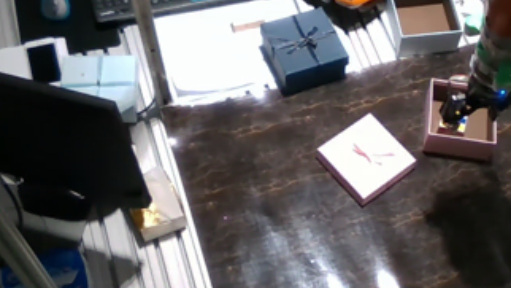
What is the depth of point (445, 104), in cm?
125.8
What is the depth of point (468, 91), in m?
1.232
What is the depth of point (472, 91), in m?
1.222
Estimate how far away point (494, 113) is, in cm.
134.1
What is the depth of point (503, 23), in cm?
102.9
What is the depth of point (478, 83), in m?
1.195
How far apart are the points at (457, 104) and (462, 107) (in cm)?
3.7
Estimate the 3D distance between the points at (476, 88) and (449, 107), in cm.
6.2
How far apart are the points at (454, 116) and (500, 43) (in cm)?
22.2
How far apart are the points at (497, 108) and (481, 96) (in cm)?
12.2
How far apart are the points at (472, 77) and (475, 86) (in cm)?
1.7
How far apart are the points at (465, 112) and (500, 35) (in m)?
0.220
